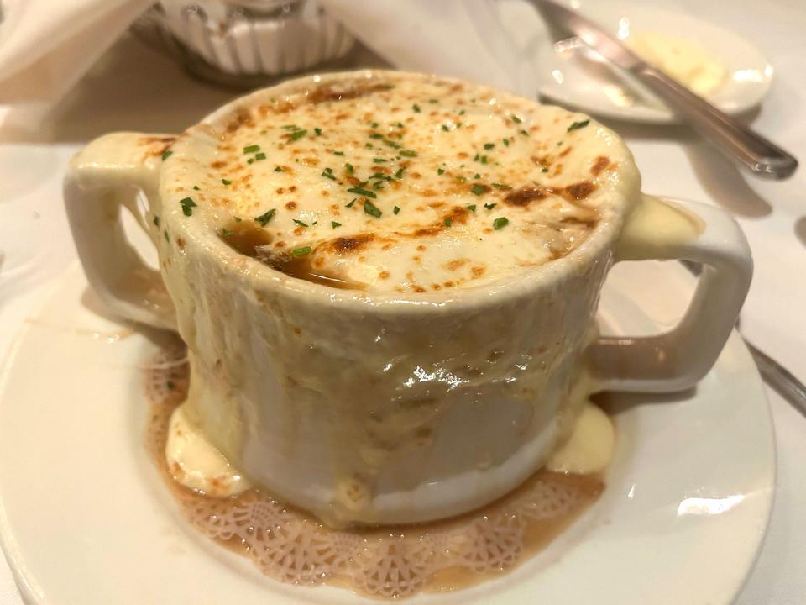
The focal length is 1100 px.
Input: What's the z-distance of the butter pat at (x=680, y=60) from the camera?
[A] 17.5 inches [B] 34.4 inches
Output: [A]
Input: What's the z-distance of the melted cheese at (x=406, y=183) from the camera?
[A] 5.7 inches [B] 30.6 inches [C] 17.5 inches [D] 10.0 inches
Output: [D]
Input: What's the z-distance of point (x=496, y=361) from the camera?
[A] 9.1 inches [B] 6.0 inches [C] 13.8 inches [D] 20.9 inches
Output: [A]
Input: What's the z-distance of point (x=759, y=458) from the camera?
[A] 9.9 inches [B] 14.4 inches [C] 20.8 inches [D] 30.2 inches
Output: [A]
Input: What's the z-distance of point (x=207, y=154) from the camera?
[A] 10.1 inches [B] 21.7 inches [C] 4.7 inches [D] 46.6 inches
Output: [A]
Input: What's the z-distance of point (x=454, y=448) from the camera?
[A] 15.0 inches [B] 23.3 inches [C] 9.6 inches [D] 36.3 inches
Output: [C]
